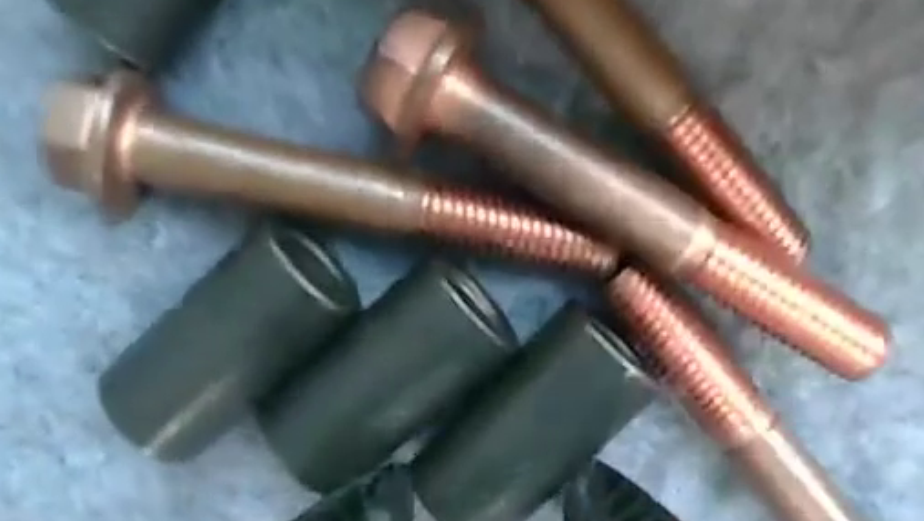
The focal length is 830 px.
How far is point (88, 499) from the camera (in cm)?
13.2
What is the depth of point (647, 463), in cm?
12.6
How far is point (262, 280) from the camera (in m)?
0.109
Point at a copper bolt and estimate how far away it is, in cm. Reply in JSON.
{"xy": [424, 83], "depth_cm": 10.4}
